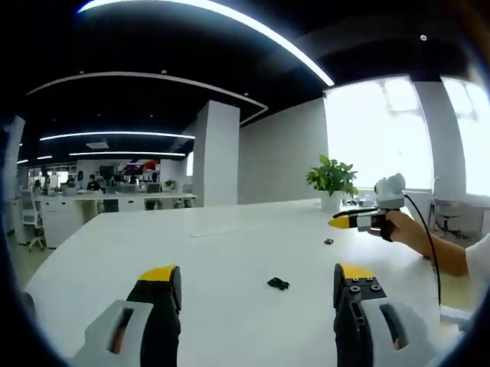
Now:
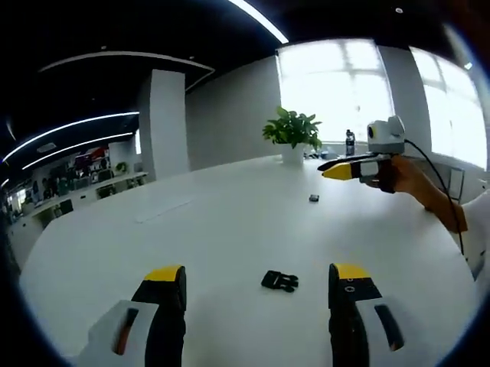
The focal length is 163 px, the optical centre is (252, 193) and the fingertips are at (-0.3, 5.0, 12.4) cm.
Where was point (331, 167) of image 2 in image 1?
[336, 217]
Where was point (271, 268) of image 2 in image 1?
[277, 277]
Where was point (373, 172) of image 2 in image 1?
[367, 224]
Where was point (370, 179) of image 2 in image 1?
[371, 229]
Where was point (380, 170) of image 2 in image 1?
[374, 223]
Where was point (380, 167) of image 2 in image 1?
[374, 220]
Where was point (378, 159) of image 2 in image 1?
[373, 214]
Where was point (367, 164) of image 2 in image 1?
[362, 218]
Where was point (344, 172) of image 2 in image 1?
[344, 223]
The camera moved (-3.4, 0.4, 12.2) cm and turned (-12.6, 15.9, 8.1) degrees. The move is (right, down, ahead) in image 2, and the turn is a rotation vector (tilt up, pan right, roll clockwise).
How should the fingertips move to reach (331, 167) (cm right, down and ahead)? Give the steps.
Same point in image 1: (336, 217)
Lens distortion: too large to triangulate
Estimated depth ≈ 25.5 cm
Right of the camera ≈ 13.5 cm
Down from the camera ≈ -4.5 cm
From the fingertips = (right, down, depth) - fingertips = (13.5, -4.5, 25.5) - (-0.3, 5.0, 12.4) = (13.8, -9.5, 13.1) cm
If I closed now, would that point be between the fingertips? no
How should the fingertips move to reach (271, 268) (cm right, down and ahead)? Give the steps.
Same point in image 1: (277, 277)
Lens distortion: too large to triangulate
Estimated depth ≈ 15.6 cm
Right of the camera ≈ 2.0 cm
Down from the camera ≈ 7.9 cm
From the fingertips = (right, down, depth) - fingertips = (2.0, 7.9, 15.6) - (-0.3, 5.0, 12.4) = (2.3, 2.9, 3.2) cm
If I closed now, would that point be between the fingertips? no
